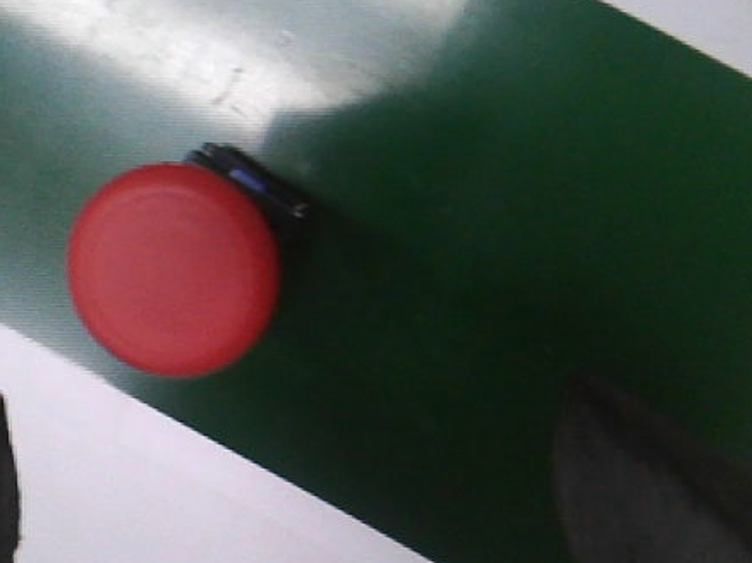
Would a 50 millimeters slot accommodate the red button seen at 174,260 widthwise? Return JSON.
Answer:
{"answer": true}
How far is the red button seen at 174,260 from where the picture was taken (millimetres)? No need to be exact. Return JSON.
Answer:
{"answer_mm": 148}
